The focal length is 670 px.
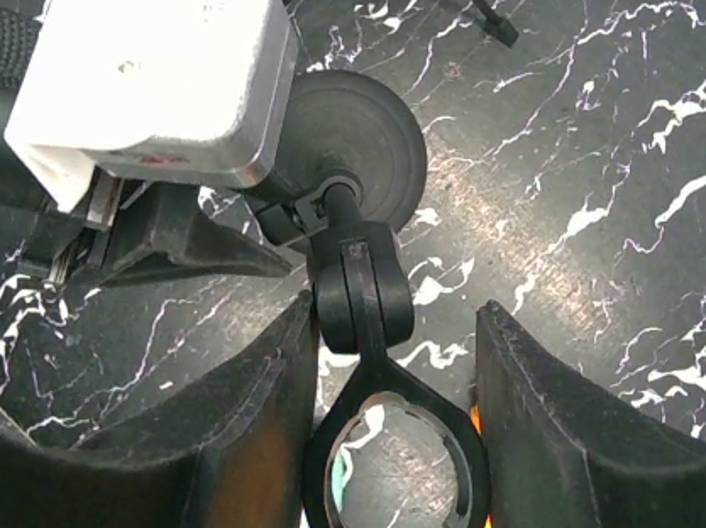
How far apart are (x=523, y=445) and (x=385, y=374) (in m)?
0.048

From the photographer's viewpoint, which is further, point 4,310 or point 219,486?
point 4,310

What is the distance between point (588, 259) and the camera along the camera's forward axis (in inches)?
16.40

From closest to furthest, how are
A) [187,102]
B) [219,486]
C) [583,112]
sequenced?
1. [219,486]
2. [187,102]
3. [583,112]

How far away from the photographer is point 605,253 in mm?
415

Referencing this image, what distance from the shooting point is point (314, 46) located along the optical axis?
42.2 cm

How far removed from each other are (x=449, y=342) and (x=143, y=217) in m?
0.272

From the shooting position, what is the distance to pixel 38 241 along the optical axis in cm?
21.7

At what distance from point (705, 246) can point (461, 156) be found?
0.167 metres

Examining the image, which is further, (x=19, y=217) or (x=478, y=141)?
(x=19, y=217)

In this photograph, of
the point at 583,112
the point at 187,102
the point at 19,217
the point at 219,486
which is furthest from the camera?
the point at 19,217

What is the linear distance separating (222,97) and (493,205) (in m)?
0.315

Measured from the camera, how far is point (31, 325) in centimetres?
45.3

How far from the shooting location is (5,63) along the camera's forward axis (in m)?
0.185

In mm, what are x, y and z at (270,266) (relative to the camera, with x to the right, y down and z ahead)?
(-33, 1, 274)

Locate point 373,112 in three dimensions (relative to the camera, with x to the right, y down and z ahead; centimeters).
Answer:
(1.3, -9.4, 40.8)

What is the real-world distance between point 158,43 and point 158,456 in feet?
0.285

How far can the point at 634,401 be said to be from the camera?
421 mm

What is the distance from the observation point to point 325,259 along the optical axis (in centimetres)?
15.2

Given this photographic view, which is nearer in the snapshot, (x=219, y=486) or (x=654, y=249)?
(x=219, y=486)

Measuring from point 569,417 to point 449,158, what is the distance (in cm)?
35.0

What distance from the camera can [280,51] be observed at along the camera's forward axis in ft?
0.459

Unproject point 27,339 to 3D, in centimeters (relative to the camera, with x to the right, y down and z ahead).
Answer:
(-21.2, 4.9, 45.4)
